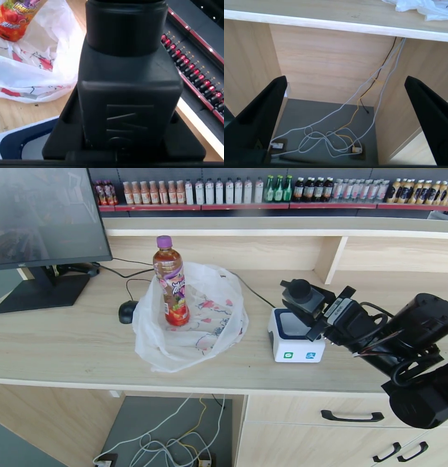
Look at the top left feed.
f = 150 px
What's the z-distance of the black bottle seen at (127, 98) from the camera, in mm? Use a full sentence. Seen from the camera, the black bottle seen at (127, 98) lies at a depth of 53 mm.
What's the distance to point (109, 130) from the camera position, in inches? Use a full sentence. Measured from the camera, point (109, 130) is 2.5 in away.
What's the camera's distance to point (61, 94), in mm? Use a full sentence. Point (61, 94) has a depth from the camera of 303 mm.
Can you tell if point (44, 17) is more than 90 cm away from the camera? no
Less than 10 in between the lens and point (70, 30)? no
